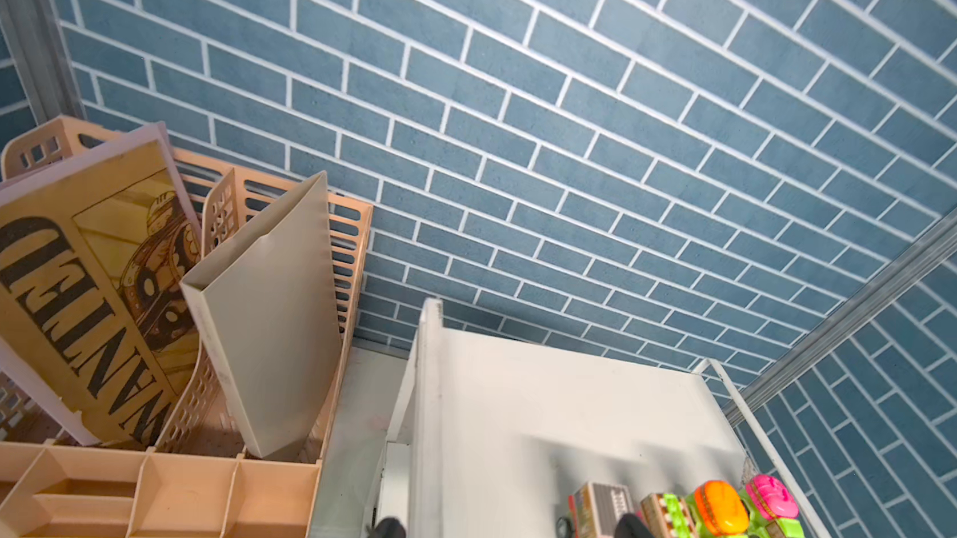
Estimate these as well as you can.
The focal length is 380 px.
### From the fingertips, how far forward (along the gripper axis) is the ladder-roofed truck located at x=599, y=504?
about 7.9 cm

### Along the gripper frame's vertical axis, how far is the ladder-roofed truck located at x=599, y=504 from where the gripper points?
9.8 cm down

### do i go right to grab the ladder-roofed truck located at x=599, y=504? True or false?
true

